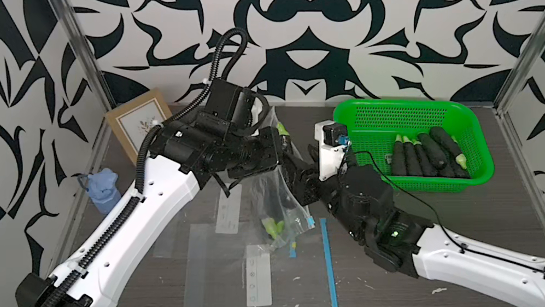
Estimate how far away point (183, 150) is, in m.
0.509
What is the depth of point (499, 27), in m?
1.075
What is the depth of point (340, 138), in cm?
62.8
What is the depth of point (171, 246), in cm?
95.2
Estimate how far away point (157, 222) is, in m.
0.483
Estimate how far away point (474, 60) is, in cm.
115.8
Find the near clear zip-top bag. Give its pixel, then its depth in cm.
(240, 282), 89.7 cm
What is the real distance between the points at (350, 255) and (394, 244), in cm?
36.9
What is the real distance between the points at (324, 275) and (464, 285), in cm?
40.8
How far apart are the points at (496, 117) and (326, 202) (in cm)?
81.6
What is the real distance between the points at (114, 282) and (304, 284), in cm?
53.5
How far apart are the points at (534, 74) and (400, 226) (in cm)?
79.9
